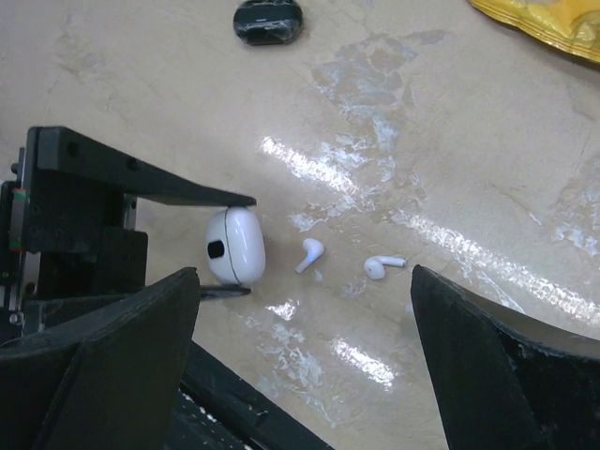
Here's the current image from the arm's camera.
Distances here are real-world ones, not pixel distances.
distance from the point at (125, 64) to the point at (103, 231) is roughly 10.4 inches
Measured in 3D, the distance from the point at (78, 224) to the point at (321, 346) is 7.6 inches.
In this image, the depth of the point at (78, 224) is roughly 7.8 inches.
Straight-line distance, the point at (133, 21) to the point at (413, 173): 13.8 inches.
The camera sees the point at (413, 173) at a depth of 11.6 inches.
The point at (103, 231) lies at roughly 8.7 inches from the camera.
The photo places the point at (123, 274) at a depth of 9.4 inches.
